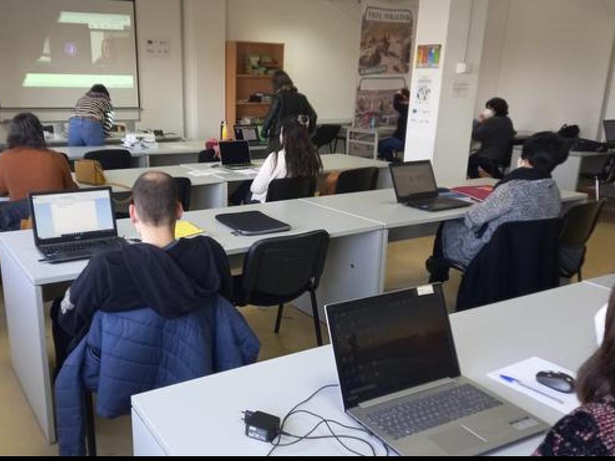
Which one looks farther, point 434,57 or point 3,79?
point 3,79

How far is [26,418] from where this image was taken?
94.9 inches

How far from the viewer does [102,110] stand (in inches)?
214

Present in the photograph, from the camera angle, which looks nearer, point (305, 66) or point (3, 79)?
point (3, 79)

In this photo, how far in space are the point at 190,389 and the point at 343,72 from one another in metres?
8.42

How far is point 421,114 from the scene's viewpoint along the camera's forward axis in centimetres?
535

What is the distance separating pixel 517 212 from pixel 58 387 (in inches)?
85.9

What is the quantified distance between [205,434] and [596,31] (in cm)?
152

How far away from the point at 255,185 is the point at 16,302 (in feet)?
6.10

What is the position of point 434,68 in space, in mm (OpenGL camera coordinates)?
(1129, 1442, -5130)

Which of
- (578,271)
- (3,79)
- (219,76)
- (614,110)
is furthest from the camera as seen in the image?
(219,76)

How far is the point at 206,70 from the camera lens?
7.71m

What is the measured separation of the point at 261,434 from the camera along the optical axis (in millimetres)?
1207

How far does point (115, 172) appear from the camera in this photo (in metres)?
4.28

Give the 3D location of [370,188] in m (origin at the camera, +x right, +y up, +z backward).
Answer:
(0.52, 0.34, -4.69)

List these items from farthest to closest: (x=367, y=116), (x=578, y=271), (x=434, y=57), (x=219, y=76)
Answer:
(x=367, y=116) > (x=219, y=76) > (x=434, y=57) > (x=578, y=271)

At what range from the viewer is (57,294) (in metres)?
2.67

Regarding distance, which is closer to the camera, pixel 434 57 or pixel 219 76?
pixel 434 57

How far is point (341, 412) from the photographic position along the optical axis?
1.33 metres

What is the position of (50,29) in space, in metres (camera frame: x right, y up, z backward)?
(-3.01, 2.36, -6.65)

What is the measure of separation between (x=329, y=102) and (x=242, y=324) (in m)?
7.71

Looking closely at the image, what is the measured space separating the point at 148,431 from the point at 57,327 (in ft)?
4.24

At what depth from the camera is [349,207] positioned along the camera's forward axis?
332cm
